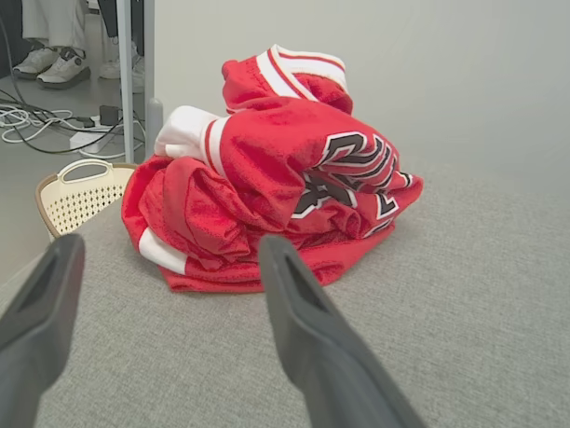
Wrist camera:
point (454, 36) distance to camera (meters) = 0.76
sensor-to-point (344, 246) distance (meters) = 0.32
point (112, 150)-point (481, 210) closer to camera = point (481, 210)
